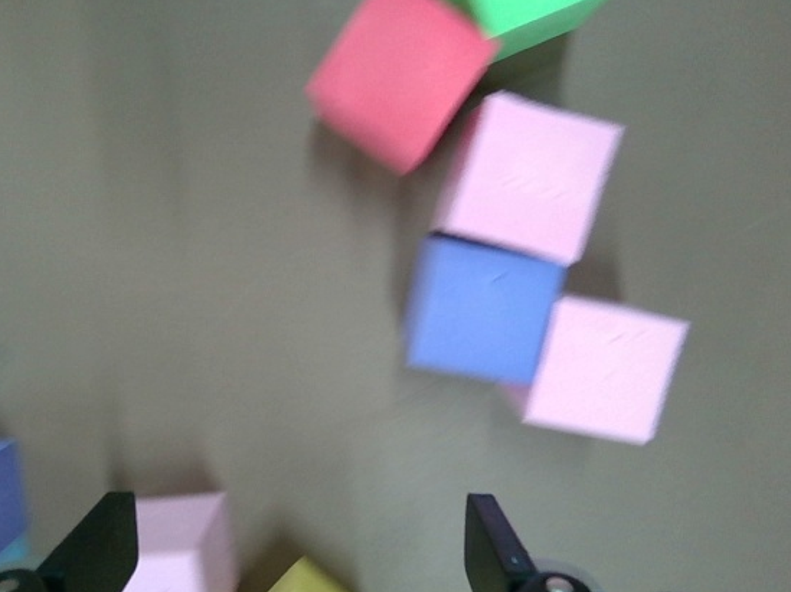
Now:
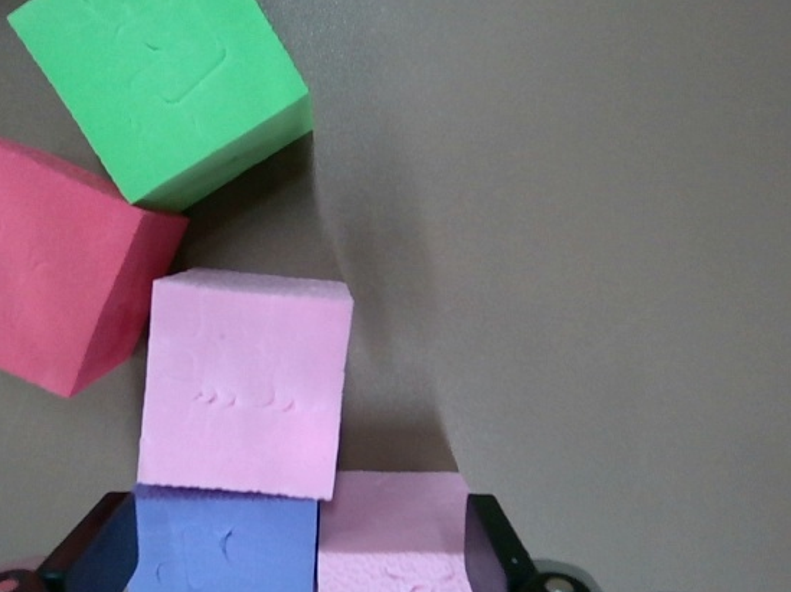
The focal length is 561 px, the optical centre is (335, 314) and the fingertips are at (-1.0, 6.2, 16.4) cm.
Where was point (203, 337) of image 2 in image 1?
[514, 138]
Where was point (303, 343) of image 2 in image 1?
[579, 152]
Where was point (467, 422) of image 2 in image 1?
[638, 269]
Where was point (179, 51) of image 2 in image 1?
out of view
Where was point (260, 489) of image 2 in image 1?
[529, 247]
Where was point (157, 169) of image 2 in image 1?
[523, 12]
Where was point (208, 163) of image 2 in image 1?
[543, 19]
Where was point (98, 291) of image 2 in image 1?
[452, 92]
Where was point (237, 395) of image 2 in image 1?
[529, 180]
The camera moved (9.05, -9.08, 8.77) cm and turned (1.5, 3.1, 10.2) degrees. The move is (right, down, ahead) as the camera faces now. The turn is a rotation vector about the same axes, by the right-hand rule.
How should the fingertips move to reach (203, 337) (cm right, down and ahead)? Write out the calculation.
Same point in image 1: (514, 138)
Lens distortion: small
With the camera's turn undone = (514, 138) rotated by (-1.5, -3.1, -10.2) degrees = (448, 131)
Disparity in x = 448 - 203 = 245 px
Pixels from centre = 448 - 335 = 113 px
Depth = (focal length · move right - pixels from centre · move ahead) / disparity = (561 · 9.05 - 113 · 8.77) / 245 = (5077.05 - 991.01) / 245 = 4086.04 / 245 = 16.7 cm
Right of the camera = (x - centre x) · depth / focal length = (203 - 335) · 16.7 / 561 = -3.9 cm
Down from the camera = (y - centre y) · depth / focal length = (337 - 314) · 16.7 / 561 = 0.7 cm
Offset = (right, down, depth) - fingertips = (-3.9, 0.7, 16.7) - (-1.0, 6.2, 16.4) = (-2.9, -5.5, 0.3) cm
Would closing now pinch that exact spot? no
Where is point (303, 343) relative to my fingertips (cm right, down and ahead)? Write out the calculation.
Same point in image 1: (579, 152)
Lens distortion: small
With the camera's turn undone = (579, 152) rotated by (-1.5, -3.1, -10.2) degrees = (512, 134)
Disparity in x = 512 - 303 = 209 px
Pixels from centre = 512 - 335 = 177 px
Depth = (focal length · move right - pixels from centre · move ahead) / disparity = (561 · 9.05 - 177 · 8.77) / 209 = (5077.05 - 1552.29) / 209 = 3524.76 / 209 = 16.9 cm
Right of the camera = (x - centre x) · depth / focal length = (303 - 335) · 16.9 / 561 = -1.0 cm
Down from the camera = (y - centre y) · depth / focal length = (343 - 314) · 16.9 / 561 = 0.9 cm
Offset = (right, down, depth) - fingertips = (-1.0, 0.9, 16.9) - (-1.0, 6.2, 16.4) = (0.0, -5.3, 0.5) cm
Would closing now pinch that exact spot? no
